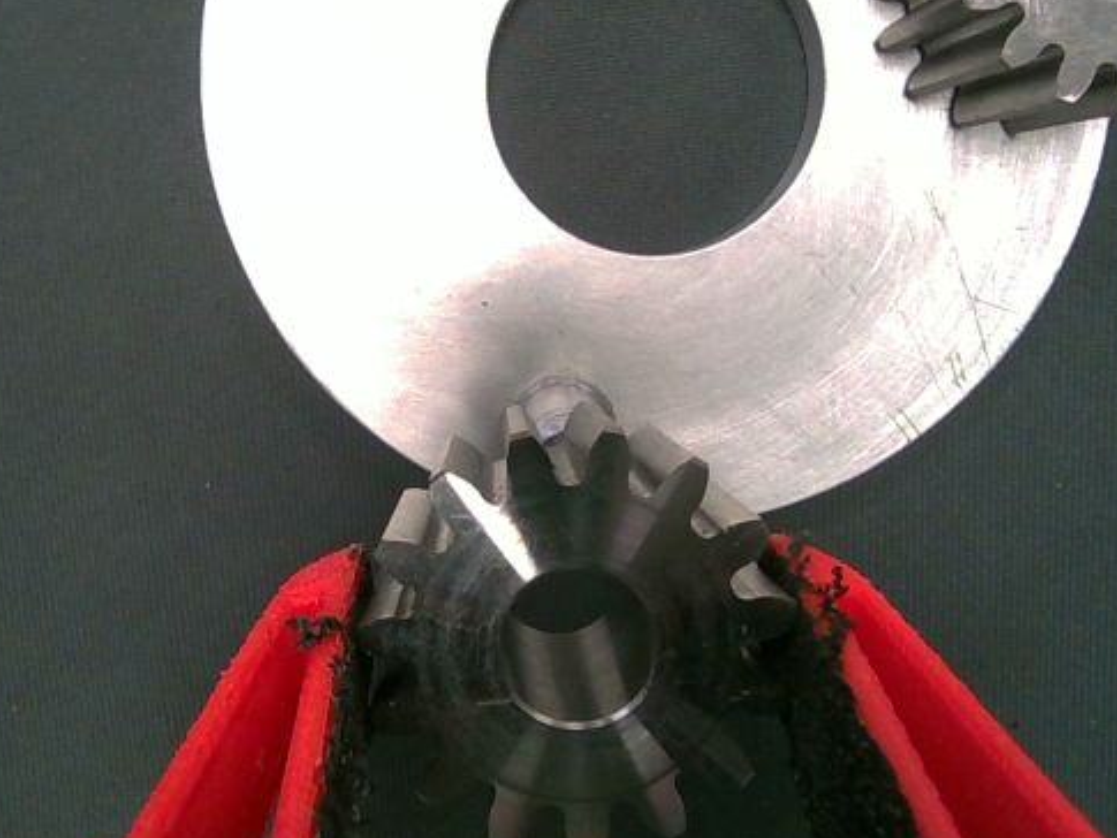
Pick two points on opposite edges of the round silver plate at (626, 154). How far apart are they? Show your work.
Actual size ~ 13.9 cm
Endpoints: (210, 154), (1099, 154)
Size in pixels = 1099 - 210 = 889 px
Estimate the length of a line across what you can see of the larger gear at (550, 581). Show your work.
Actual size ~ 3.8 cm
Endpoints: (451, 451), (691, 766)
Size in pixels = sqrt((691 - 451)**2 + (766 - 451)**2) = 396 px
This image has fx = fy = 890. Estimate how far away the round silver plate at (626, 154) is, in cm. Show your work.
Distance from the camera = focal length * actual size / size in pixels = 890 * 13.9 / 889 = 13.9 cm
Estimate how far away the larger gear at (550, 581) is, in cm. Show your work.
Distance from the camera = focal length * actual size / size in pixels = 890 * 3.8 / 396 = 8.5 cm
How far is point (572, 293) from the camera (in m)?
0.141
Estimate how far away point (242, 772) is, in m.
0.071
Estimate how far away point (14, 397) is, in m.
0.150
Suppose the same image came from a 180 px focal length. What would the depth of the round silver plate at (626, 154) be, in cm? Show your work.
Distance from the camera = focal length * actual size / size in pixels = 180 * 13.9 / 889 = 2.8 cm
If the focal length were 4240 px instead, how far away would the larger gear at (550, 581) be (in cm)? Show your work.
Distance from the camera = focal length * actual size / size in pixels = 4240 * 3.8 / 396 = 40.7 cm
